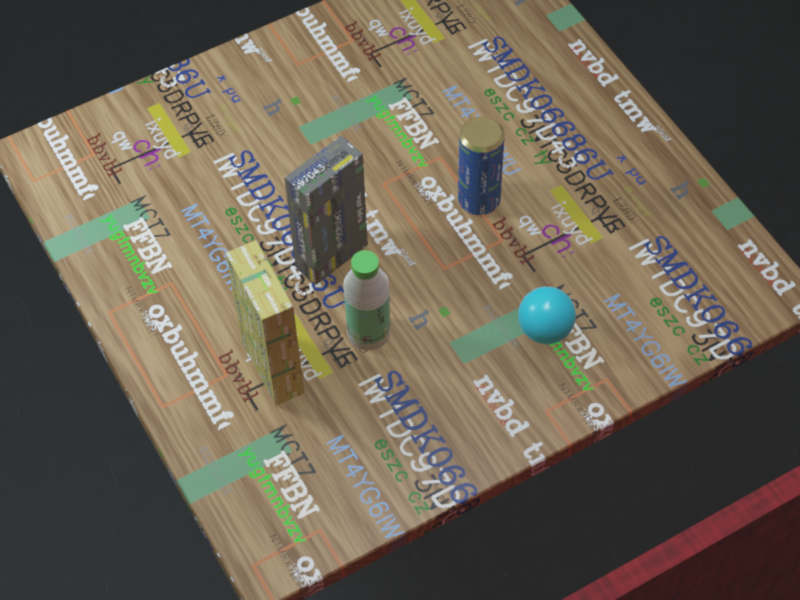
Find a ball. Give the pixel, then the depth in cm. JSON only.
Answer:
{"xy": [547, 315], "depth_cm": 186.6}

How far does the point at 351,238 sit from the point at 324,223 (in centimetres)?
7.8

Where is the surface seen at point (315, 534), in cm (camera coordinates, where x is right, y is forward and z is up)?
(-9.2, 179.0, -25.6)

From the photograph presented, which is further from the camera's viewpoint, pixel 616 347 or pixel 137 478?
pixel 137 478

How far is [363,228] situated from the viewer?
1.961 metres

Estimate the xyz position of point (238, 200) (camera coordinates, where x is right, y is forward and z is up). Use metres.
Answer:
(-0.201, 2.037, 0.124)

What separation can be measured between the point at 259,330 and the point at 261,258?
7.8 centimetres

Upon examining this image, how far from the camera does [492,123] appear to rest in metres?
1.926

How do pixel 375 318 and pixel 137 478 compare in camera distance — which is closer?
pixel 375 318

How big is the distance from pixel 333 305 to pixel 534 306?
0.245 metres

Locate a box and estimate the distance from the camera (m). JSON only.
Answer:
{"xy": [327, 209], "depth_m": 1.868}

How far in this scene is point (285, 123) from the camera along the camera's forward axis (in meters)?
2.102

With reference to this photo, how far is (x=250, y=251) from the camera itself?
176.9 centimetres

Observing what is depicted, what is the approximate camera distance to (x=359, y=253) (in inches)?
71.35

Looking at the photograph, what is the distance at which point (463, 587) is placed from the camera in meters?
2.511

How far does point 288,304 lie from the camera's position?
173.1 centimetres

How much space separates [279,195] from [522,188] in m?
0.302

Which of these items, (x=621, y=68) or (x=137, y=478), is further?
(x=137, y=478)

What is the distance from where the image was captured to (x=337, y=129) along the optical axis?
6.876 ft
